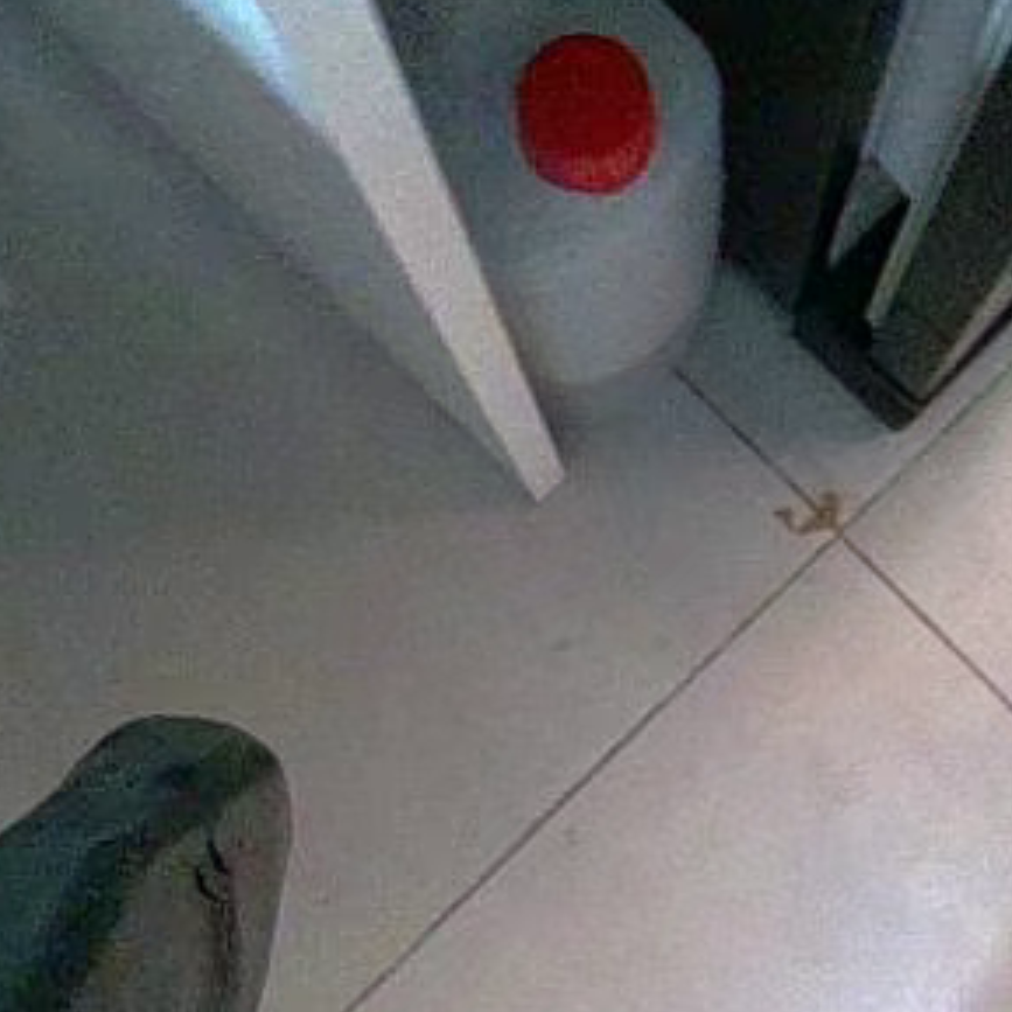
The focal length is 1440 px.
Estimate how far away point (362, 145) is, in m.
0.29
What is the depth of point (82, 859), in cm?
7.6
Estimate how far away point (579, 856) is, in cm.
65.1
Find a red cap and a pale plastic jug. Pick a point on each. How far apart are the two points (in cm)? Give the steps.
Red cap: at (583, 113), depth ≈ 42.9 cm
Pale plastic jug: at (576, 187), depth ≈ 44.5 cm
Gap in the image plane ≈ 1.7 cm
Depth gap = 44.5 − 42.9 = 1.6 cm
Distance = √(gap in the image plane² + depth gap²) = √(1.7² + 1.6²) = 2.3 cm
